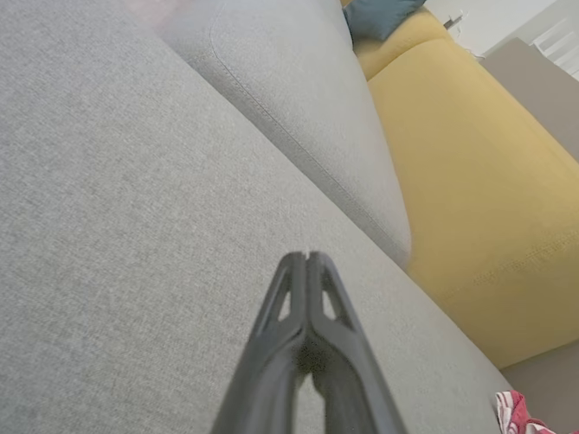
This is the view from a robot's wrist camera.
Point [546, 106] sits 1.343 m from the camera.
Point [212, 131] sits 0.344 m from the camera.
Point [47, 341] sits 0.160 m from the camera.
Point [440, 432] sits 0.345 m from the camera.
